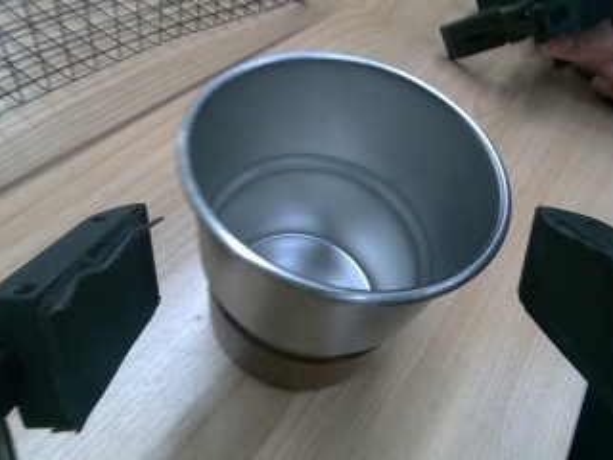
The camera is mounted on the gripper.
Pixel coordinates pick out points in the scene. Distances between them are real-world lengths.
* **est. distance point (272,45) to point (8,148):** 16 cm.
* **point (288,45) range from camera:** 27 cm.
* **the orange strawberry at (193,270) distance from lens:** Not in this picture.
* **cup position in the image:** (341,206)
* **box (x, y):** No box in this image.
